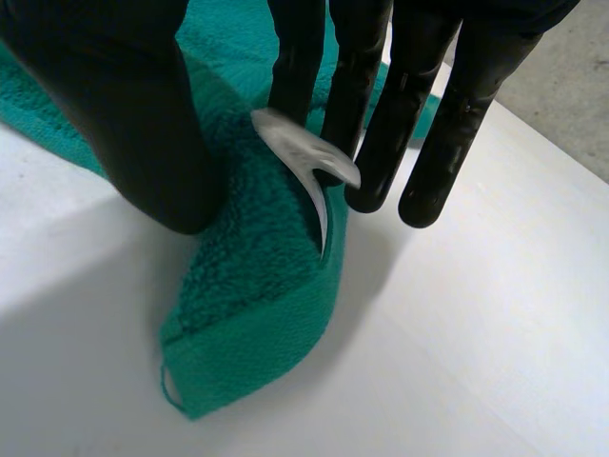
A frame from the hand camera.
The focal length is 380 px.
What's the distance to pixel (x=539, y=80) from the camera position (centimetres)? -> 53.1
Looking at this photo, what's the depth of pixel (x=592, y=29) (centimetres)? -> 48.2
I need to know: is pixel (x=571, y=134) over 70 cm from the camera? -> no
